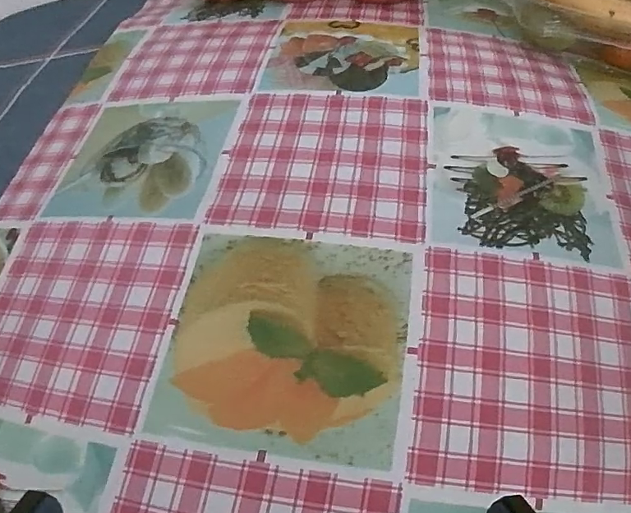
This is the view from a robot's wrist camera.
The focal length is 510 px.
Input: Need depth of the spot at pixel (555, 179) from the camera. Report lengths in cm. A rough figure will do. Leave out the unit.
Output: 30
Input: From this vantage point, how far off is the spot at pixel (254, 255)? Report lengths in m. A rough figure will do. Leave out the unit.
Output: 0.27
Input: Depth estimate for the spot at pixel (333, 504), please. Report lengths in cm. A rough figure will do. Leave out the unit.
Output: 19
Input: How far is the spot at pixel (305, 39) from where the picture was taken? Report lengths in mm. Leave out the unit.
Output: 400
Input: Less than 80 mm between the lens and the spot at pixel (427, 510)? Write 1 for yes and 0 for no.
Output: 0
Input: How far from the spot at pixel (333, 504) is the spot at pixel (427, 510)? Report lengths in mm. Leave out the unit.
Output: 40
